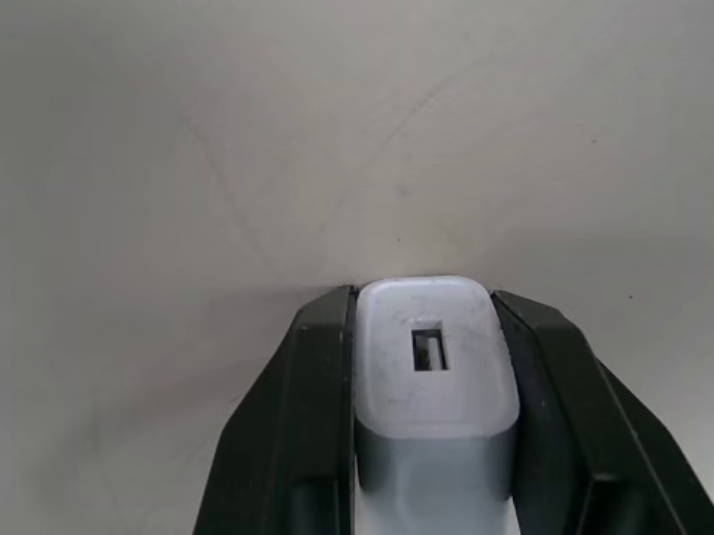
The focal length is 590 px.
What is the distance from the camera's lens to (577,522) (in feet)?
0.21

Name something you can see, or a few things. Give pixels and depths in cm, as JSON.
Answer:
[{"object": "white charger", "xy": [430, 361], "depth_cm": 8.4}]

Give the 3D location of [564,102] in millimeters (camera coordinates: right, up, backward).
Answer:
(31, 25, -88)

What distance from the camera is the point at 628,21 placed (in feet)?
0.27

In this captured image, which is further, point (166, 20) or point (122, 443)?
point (122, 443)

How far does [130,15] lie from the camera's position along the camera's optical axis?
0.08 m

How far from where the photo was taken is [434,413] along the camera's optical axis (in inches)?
2.98

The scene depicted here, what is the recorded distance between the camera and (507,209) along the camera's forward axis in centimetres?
9.7

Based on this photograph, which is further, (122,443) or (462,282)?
(122,443)

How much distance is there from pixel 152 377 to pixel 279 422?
5.1cm

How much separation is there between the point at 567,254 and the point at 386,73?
45mm

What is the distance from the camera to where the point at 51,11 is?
76 millimetres

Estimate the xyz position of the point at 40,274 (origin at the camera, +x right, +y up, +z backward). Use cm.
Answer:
(-5.1, -0.1, -9.5)

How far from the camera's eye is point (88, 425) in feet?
0.37

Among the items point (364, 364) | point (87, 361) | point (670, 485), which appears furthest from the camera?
point (87, 361)

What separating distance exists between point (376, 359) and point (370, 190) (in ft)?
0.09

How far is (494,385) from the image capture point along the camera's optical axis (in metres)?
0.08
